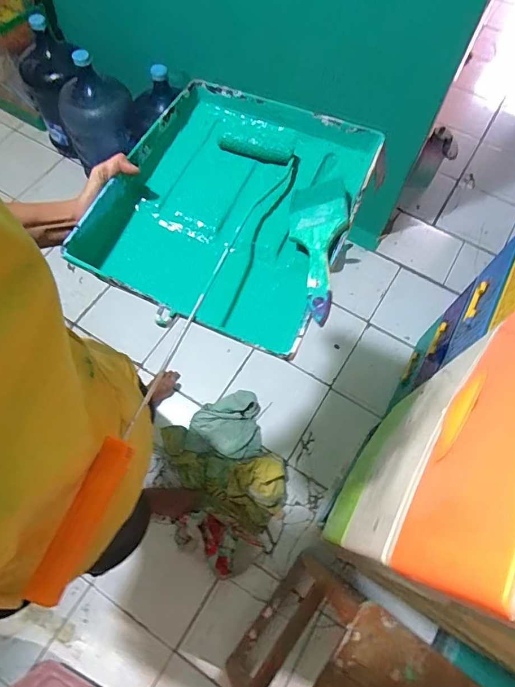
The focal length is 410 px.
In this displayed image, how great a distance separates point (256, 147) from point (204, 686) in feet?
4.41

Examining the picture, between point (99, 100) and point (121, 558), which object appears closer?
point (121, 558)

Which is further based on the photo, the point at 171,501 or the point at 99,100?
the point at 99,100

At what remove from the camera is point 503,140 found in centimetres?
211.6

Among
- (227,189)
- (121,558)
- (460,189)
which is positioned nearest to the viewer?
(227,189)

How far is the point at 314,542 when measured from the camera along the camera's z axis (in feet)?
4.20

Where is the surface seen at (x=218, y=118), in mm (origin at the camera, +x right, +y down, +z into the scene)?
(-57, -325, 599)

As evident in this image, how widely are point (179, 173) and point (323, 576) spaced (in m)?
1.16

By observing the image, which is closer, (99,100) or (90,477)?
(90,477)

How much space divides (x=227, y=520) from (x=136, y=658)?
438mm

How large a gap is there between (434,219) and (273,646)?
1.81 meters

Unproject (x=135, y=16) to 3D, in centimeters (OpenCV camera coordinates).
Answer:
(-45.3, -121.1, 154.1)

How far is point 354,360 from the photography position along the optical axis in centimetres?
153.1

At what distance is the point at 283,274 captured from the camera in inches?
20.48

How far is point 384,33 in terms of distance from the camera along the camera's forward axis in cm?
119.4

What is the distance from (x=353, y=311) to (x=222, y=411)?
646 millimetres

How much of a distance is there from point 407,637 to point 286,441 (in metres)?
0.82

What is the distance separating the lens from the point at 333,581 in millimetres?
1205

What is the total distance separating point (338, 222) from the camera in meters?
0.48

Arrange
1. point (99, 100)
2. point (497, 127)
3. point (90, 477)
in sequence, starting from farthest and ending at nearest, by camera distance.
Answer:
1. point (497, 127)
2. point (99, 100)
3. point (90, 477)

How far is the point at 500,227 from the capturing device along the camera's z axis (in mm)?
1799

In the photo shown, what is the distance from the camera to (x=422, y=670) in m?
0.56

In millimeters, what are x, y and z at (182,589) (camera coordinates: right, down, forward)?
(-224, 729, 1221)
